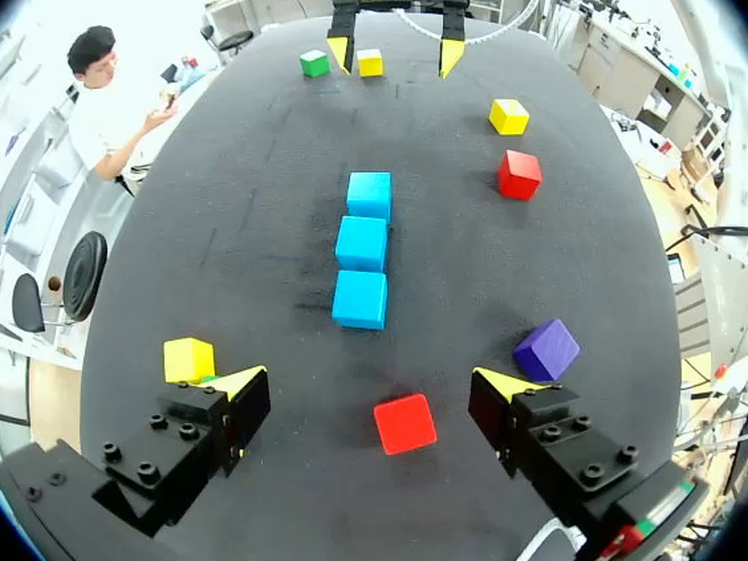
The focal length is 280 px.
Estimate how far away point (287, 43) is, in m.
0.401
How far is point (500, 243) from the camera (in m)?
0.206
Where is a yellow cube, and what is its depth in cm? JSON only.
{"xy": [509, 118], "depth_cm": 22.9}
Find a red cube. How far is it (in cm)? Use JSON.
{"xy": [403, 419], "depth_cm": 13.8}
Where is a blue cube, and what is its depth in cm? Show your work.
Position in the image: (360, 304)
Edge pixels: (335, 297), (386, 302)
Size in pixels = √((386 - 335)² + (302 - 297)²) = 51 px
True size ≈ 3.1 cm
Distance from the camera = focal length · true size / size in pixels = 280 · 3.1 / 51 = 17.0 cm
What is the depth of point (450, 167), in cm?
23.8
